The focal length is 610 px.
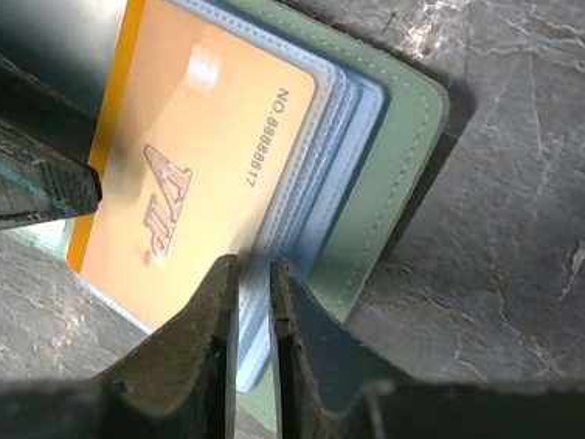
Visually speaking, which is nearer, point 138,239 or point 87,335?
point 138,239

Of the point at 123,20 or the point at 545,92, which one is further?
the point at 123,20

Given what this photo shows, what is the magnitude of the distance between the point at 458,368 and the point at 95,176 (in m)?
0.10

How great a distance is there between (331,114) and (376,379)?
69 millimetres

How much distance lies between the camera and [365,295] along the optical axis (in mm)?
150

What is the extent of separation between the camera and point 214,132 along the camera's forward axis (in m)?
0.14

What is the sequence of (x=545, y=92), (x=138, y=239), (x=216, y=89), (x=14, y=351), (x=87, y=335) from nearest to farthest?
1. (x=545, y=92)
2. (x=216, y=89)
3. (x=138, y=239)
4. (x=87, y=335)
5. (x=14, y=351)

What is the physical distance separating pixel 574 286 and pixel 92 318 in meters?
0.15

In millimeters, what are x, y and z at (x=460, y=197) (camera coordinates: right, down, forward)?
(36, -5, 133)

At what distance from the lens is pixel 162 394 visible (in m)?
0.07

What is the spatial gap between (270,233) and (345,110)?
3.4 centimetres

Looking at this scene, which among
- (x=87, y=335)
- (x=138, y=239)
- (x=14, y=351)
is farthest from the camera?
(x=14, y=351)

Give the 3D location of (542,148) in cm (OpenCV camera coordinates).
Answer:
(5.0, -1.4, 12.3)

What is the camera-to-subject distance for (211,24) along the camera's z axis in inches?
5.46

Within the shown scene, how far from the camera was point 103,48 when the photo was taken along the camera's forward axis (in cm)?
16.2

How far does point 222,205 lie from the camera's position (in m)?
0.15

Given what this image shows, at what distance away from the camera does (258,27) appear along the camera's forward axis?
0.455 ft

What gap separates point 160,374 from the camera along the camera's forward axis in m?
0.08

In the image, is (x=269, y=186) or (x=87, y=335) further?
(x=87, y=335)

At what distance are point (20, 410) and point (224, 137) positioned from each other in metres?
0.11

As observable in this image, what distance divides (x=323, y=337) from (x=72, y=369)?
0.15 m

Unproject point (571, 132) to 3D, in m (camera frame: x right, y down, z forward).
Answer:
(0.054, -0.017, 0.120)

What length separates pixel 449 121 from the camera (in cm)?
13.1
